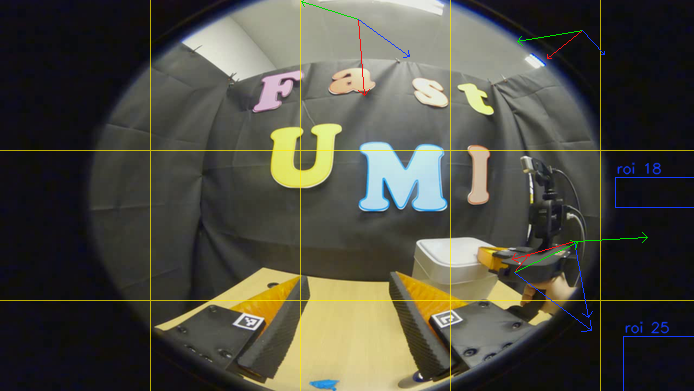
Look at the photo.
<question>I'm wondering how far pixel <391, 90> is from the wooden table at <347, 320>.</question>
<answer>Approx. 76.3 centimetres.</answer>
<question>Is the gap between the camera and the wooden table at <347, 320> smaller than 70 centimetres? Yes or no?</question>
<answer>Yes.</answer>
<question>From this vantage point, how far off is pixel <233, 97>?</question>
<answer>Approx. 51.7 centimetres.</answer>
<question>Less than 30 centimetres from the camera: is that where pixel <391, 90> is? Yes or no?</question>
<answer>No.</answer>
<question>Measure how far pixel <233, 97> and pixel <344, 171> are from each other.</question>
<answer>Approx. 65.9 centimetres.</answer>
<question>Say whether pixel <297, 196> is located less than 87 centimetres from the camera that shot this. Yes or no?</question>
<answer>Yes.</answer>
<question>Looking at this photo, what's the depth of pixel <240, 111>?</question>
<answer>Approx. 51.5 centimetres.</answer>
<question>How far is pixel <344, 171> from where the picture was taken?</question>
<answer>Approx. 48.7 centimetres.</answer>
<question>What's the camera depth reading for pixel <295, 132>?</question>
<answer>Approx. 49.0 centimetres.</answer>
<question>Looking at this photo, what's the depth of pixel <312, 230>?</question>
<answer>Approx. 50.3 centimetres.</answer>
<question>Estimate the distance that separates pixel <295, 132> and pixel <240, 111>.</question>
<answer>Approx. 31.3 centimetres.</answer>
